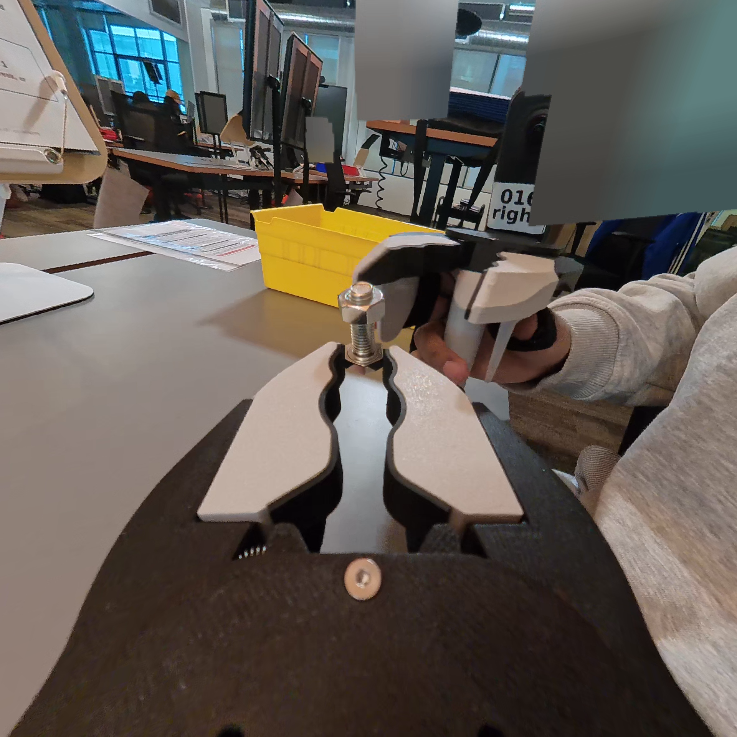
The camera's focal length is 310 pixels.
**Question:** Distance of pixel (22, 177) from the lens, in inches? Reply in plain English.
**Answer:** Along the camera's viewing axis, pixel (22, 177) is 10.8 in out.

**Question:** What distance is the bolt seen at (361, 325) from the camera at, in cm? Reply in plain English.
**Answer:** Relative to the camera, the bolt seen at (361, 325) sits at a depth of 12.2 cm.

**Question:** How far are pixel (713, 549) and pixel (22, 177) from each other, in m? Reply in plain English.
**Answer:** A string stretched from pixel (713, 549) to pixel (22, 177) would measure 0.570 m.

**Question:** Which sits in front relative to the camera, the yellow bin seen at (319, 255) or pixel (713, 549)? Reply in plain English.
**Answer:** Between the yellow bin seen at (319, 255) and pixel (713, 549), the lens is nearest to pixel (713, 549).

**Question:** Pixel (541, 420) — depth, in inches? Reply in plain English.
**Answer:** Pixel (541, 420) has a depth from the camera of 60.0 in.

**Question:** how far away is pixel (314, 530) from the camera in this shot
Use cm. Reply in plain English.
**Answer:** Pixel (314, 530) has a depth from the camera of 17.6 cm.

